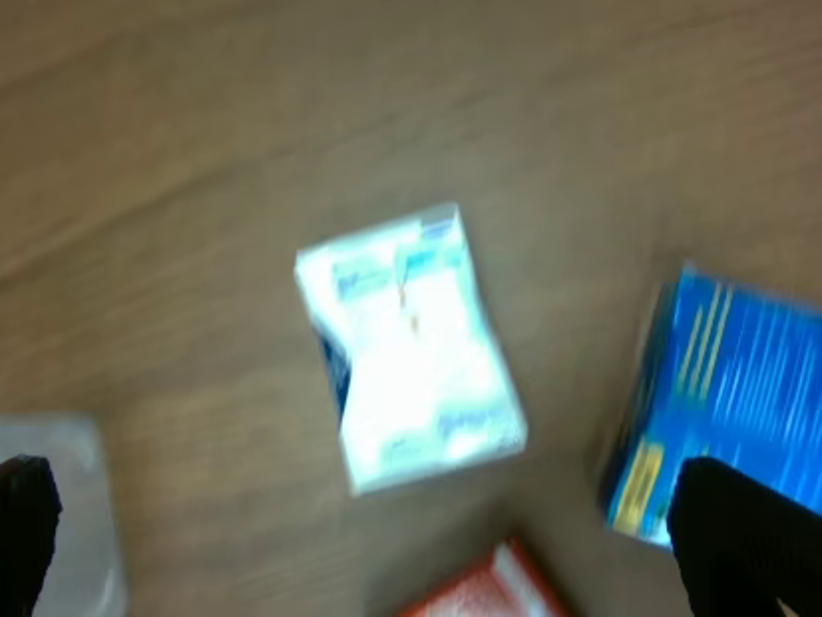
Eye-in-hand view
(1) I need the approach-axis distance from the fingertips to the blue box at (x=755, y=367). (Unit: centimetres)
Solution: 15.7 centimetres
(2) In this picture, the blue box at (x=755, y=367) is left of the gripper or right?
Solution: Right
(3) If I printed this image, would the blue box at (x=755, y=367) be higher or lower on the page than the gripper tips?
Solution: Higher
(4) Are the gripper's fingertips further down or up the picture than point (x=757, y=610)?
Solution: Up
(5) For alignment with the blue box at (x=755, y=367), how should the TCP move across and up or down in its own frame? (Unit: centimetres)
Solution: Right 16.9 centimetres, then down 8.4 centimetres
